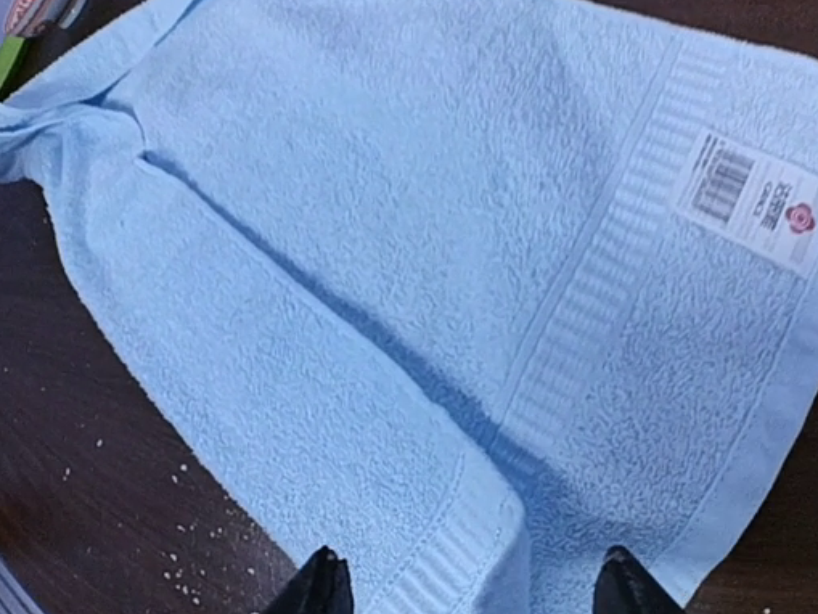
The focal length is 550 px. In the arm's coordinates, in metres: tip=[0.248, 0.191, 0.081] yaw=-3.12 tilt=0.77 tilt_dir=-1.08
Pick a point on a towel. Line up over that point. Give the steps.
Towel: at (479, 270)
Going straight down, the gripper lands at: (561, 516)
Error right in the picture ≈ -0.023 m
Error up in the picture ≈ 0.080 m
Picture right, in the arm's axes = (cos(yaw), sin(yaw)) = (cos(-3.12), sin(-3.12)) = (-1.000, -0.022)
Picture up, in the arm's axes = (-sin(yaw), cos(yaw)) = (0.022, -1.000)
Move = error right × picture right + error up × picture up = -0.023 × (-1.000, -0.022) + 0.080 × (0.022, -1.000) = (0.025, -0.079) m
Target = tip + move = (0.248, 0.191) + (0.025, -0.079) = (0.273, 0.112) m
Distance to move = √(0.025² + (-0.079)²) = 0.083 m
Lined up before moving (within 0.02 m)? 0.083 ≥ 0.02, so no
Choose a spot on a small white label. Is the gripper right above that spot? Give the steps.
Small white label: at (768, 206)
Going straight down, the gripper lands at: (561, 516)
Error right in the picture ≈ 0.071 m
Error up in the picture ≈ 0.087 m
Picture right, in the arm's axes = (cos(yaw), sin(yaw)) = (cos(-3.12), sin(-3.12)) = (-1.000, -0.022)
Picture up, in the arm's axes = (-sin(yaw), cos(yaw)) = (0.022, -1.000)
Move = error right × picture right + error up × picture up = 0.071 × (-1.000, -0.022) + 0.087 × (0.022, -1.000) = (-0.069, -0.089) m
Target = tip + move = (0.248, 0.191) + (-0.069, -0.089) = (0.179, 0.102) m
Distance to move = √((-0.069)² + (-0.089)²) = 0.113 m
Lined up (within 0.02 m)? 0.113 ≥ 0.02, so no
